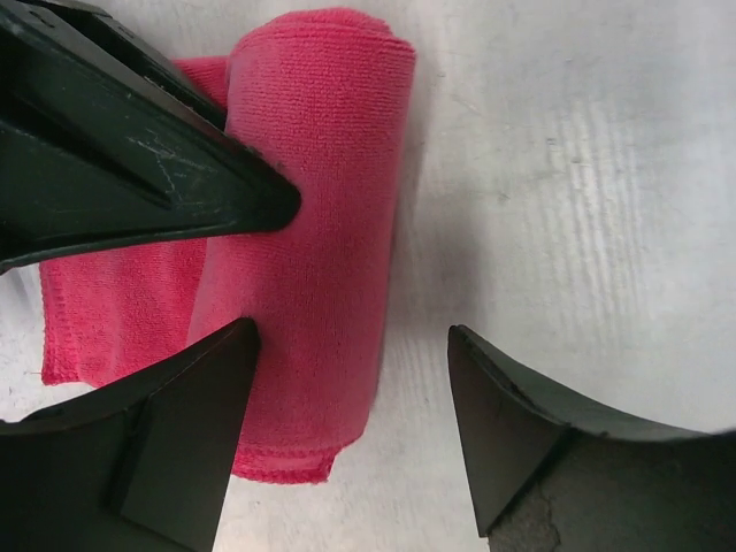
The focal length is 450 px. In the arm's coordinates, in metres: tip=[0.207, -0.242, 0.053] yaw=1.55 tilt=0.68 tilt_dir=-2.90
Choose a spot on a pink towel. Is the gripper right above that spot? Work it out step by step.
Pink towel: pixel (313, 86)
Spot straight below the gripper: (353, 329)
Offset right in the picture ≈ -0.010 m
Offset up in the picture ≈ 0.076 m
Picture right, in the arm's axes = (cos(yaw), sin(yaw)) = (cos(1.55), sin(1.55)) = (0.021, 1.000)
Picture up, in the arm's axes = (-sin(yaw), cos(yaw)) = (-1.000, 0.021)
Move = offset right · picture right + offset up · picture up = -0.010 · (0.021, 1.000) + 0.076 · (-1.000, 0.021) = (-0.076, -0.008) m
Goal = tip + move = (0.207, -0.242) + (-0.076, -0.008) = (0.131, -0.250) m
Length of the move = √((-0.076)² + (-0.008)²) = 0.076 m
Lined up (within 0.02 m)? 0.076 ≥ 0.02, so no
